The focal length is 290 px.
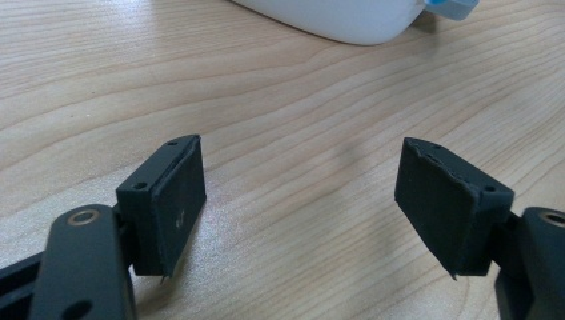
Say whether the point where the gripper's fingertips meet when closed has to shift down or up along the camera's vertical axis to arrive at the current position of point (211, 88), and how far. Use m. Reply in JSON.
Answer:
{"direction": "up", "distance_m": 0.034}

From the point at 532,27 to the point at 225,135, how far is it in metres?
0.30

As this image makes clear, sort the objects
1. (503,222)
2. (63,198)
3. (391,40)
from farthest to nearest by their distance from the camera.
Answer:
1. (391,40)
2. (63,198)
3. (503,222)

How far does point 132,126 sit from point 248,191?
0.05 meters

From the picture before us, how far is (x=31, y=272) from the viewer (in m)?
0.06

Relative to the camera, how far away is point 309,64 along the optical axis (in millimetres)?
155

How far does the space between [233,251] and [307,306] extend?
1.21 inches

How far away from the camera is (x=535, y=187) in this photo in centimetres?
15.4

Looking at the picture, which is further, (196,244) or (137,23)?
(137,23)

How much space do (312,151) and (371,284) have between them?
5.8 centimetres

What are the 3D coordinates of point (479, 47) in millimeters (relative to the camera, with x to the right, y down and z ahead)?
(147, -84, 214)

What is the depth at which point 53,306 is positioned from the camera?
45 millimetres

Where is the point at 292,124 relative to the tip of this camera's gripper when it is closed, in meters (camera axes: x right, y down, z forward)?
(-0.005, -0.018, 0.020)

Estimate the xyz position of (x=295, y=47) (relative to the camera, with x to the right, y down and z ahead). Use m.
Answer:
(0.007, -0.062, 0.159)

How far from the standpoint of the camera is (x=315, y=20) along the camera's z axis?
0.16 meters

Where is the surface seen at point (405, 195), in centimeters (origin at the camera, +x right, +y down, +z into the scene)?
(4.1, 1.2, 9.7)

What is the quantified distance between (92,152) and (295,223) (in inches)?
3.06

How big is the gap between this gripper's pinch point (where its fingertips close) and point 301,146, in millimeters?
18

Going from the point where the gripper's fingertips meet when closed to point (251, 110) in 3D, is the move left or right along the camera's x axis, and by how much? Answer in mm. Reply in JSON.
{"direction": "left", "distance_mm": 24}

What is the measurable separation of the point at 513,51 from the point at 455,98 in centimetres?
10.4

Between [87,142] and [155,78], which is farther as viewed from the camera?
[155,78]

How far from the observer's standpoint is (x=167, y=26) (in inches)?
5.55

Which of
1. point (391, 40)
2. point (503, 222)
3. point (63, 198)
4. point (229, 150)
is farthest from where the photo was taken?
point (391, 40)

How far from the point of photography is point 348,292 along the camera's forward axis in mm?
102

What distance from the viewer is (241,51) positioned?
146 mm

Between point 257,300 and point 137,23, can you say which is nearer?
point 257,300

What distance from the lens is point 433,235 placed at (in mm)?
83
